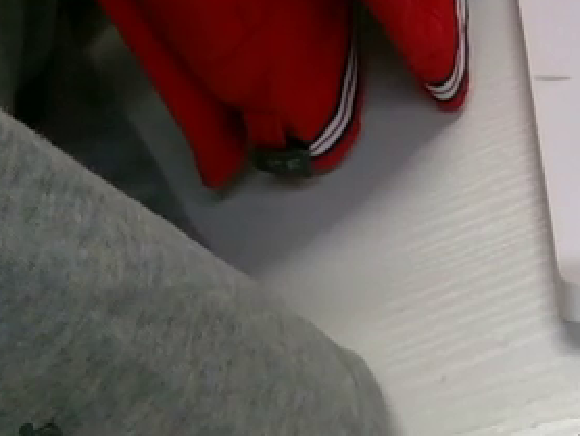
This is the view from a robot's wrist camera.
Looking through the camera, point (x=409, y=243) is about 31 cm away.
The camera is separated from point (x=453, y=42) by 29 cm.
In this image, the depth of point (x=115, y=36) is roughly 41 cm.
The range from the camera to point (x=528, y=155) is 31 cm.
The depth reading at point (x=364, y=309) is 30 cm.
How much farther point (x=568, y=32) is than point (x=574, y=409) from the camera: 5 cm.
